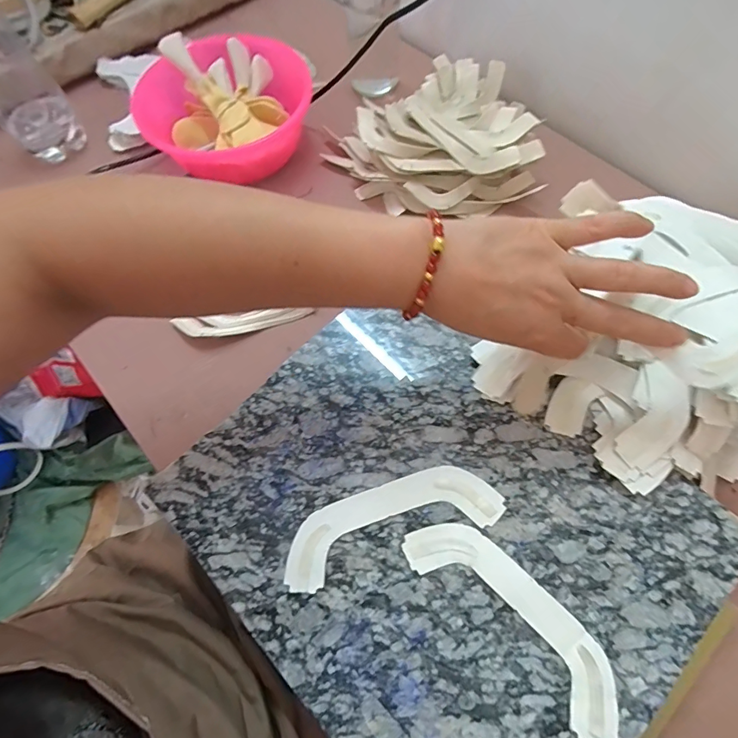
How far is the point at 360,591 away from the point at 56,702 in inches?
6.99

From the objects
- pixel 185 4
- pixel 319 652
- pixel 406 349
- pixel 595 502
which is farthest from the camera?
pixel 185 4

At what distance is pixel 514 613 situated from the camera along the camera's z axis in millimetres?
300

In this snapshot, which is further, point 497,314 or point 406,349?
point 406,349

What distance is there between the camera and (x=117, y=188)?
0.221 m

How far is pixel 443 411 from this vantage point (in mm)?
360

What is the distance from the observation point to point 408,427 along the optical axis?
1.170ft

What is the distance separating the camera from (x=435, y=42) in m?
0.549

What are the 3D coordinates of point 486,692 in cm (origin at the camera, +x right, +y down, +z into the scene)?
(7.7, 21.0, 28.2)

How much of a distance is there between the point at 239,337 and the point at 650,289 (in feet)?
1.133

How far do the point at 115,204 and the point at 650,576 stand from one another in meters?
0.405

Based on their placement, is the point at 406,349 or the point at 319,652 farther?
the point at 406,349

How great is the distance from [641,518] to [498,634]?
13.5 cm

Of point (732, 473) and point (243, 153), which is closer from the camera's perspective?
point (732, 473)

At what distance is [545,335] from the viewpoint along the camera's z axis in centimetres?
26.1

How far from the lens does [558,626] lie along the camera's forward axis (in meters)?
0.292

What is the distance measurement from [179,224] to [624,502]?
0.351 meters

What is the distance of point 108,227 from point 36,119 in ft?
1.606

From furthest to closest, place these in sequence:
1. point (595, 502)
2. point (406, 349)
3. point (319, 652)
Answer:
point (406, 349) → point (595, 502) → point (319, 652)

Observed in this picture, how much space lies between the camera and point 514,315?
0.842 ft

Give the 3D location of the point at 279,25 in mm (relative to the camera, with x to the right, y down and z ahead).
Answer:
(-151, -580, 734)

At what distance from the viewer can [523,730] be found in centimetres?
27.4

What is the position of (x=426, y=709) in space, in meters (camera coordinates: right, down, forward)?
(0.037, 0.219, 0.280)
